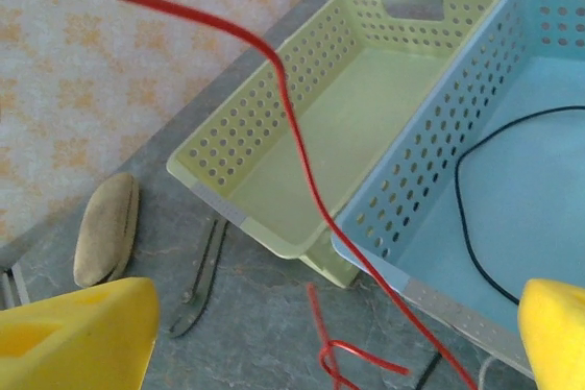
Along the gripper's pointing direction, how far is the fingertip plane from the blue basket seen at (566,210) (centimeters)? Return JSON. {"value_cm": 17.1}
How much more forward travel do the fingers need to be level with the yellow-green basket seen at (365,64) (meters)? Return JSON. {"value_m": 0.436}
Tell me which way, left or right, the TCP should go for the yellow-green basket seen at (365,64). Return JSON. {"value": "right"}
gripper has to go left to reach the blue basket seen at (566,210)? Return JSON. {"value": false}
